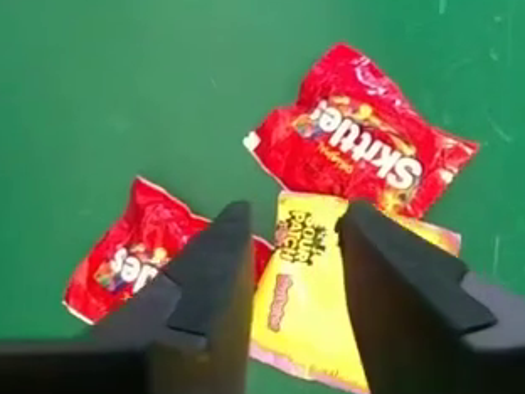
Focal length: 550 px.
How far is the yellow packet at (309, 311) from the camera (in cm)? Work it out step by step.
Physical size ≈ 7.8 cm
Edges: (309, 194), (309, 379)
Size in the image = 379 − 194 = 185 px
Depth = focal length × physical size / size in the image = 550 × 7.8 / 185 = 23.2 cm
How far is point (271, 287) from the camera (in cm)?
23.4
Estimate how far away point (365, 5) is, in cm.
27.0
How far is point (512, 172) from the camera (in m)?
0.23
